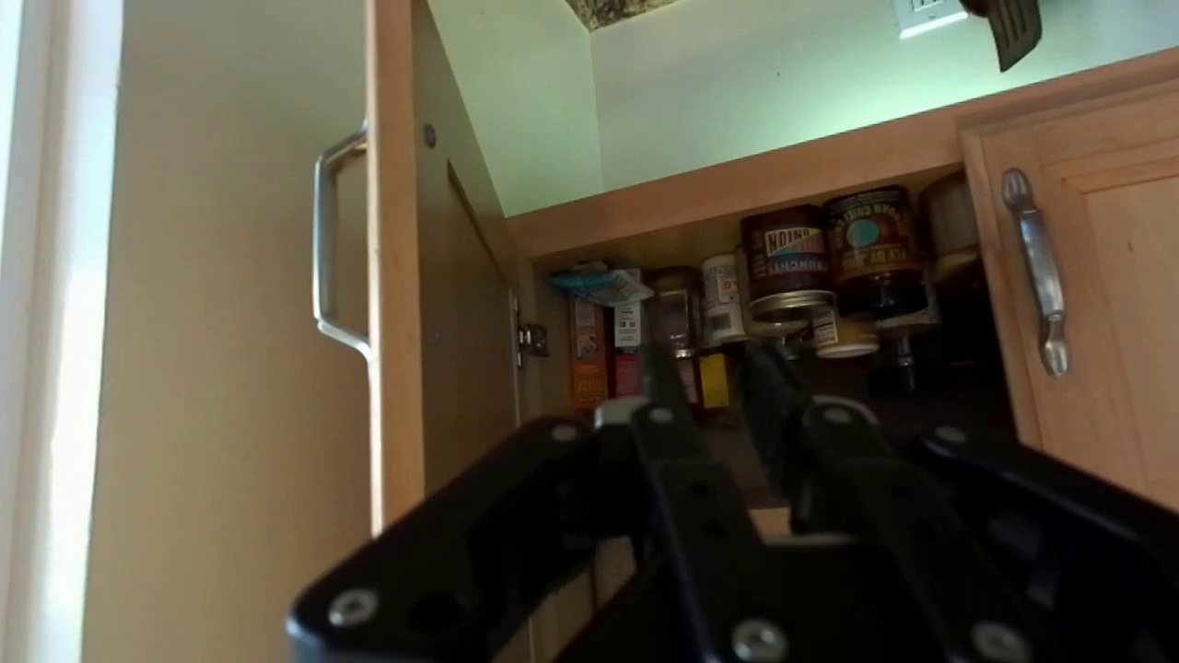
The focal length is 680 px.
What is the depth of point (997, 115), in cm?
44.8
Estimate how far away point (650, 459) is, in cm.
11.1
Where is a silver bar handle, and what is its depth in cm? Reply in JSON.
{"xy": [1017, 185], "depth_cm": 40.9}
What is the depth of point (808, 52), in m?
0.823
